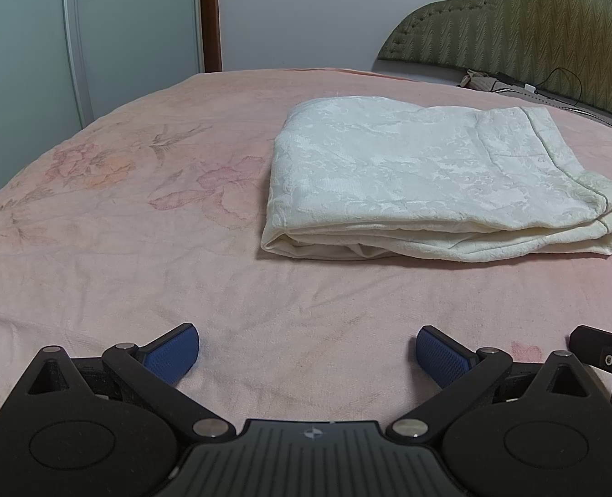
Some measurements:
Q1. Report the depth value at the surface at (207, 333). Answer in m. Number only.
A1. 0.15

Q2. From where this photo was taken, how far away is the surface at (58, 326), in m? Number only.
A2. 0.14

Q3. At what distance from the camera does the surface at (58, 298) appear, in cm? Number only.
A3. 16

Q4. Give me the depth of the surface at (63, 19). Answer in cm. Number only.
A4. 56

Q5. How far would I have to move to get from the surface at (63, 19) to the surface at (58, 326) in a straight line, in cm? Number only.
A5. 91

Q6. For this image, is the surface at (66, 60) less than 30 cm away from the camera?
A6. No

